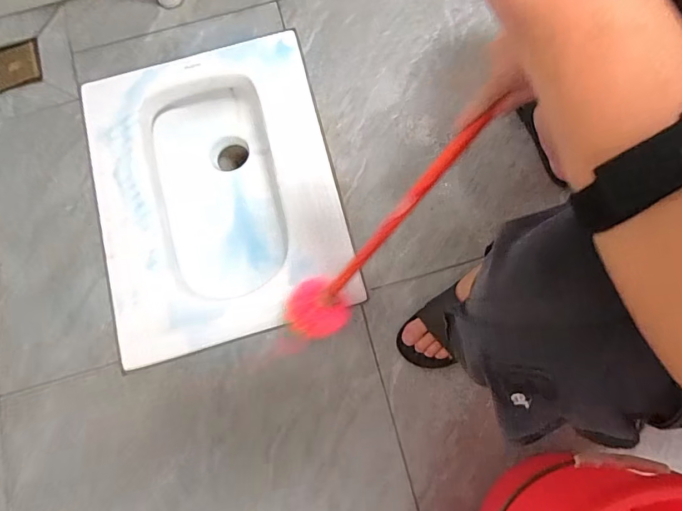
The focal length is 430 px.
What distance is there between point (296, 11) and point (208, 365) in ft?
2.20

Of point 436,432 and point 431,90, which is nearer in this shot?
point 436,432

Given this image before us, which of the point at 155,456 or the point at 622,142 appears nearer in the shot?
the point at 622,142

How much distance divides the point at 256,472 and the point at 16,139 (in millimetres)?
712

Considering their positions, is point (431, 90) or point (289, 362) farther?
point (431, 90)

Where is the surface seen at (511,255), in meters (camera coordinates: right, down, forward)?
(0.103, 0.000, 0.247)

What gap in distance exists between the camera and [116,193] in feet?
2.57

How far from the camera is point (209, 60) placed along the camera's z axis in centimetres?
82.3

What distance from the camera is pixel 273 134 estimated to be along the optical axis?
2.536 ft

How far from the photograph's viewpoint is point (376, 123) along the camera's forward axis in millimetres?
756

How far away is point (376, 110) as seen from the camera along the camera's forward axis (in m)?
0.76

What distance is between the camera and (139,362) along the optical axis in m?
0.72

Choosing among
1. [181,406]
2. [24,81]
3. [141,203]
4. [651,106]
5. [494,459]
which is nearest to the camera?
[651,106]

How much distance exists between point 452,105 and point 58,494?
880 mm

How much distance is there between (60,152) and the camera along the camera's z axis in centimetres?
82.9

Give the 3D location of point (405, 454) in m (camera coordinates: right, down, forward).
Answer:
(0.099, 0.302, 0.639)

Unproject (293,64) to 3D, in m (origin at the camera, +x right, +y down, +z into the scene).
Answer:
(-0.084, -0.351, 0.794)

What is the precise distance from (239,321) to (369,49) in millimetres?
546

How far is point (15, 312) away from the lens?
29.75 inches

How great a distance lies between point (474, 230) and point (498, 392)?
0.48 m

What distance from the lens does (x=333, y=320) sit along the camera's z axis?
0.65m

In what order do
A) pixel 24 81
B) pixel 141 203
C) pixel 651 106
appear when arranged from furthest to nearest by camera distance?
1. pixel 24 81
2. pixel 141 203
3. pixel 651 106

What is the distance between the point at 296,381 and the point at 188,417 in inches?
6.87
